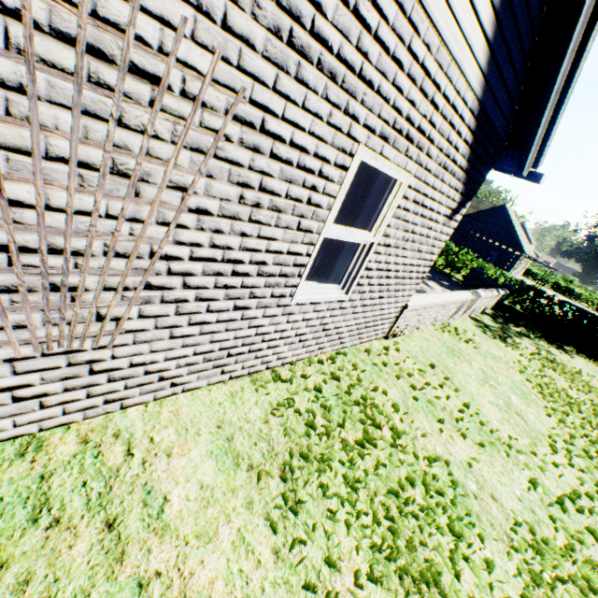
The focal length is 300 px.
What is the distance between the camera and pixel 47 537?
5.38 ft

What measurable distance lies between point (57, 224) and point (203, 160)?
32.7 inches

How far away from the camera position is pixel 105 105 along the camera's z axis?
1360 mm

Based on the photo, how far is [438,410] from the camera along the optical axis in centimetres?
433

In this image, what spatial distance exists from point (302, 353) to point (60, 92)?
3.29 m

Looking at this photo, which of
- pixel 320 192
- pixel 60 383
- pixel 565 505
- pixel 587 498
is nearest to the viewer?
pixel 60 383

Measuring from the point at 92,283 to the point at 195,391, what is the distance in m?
1.58

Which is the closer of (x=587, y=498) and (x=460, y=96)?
(x=460, y=96)

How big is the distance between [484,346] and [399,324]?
3.53m

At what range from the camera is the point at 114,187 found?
156 cm

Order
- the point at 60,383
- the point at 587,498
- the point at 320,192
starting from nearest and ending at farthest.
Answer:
the point at 60,383
the point at 320,192
the point at 587,498

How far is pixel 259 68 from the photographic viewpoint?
1683mm

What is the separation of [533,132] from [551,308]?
62.9ft

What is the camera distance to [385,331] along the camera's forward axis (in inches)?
218

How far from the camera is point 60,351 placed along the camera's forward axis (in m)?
1.87

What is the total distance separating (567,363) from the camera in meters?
9.55

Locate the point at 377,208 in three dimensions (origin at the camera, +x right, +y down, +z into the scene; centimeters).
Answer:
(93, -106, 350)

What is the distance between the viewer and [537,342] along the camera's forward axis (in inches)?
407

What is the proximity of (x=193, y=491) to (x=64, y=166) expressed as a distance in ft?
7.01

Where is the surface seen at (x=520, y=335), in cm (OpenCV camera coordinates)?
(758, 126, 1022)

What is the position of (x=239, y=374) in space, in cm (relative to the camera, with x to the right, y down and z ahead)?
(-65, 82, 328)

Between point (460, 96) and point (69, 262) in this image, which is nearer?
point (69, 262)

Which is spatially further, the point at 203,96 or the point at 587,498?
the point at 587,498
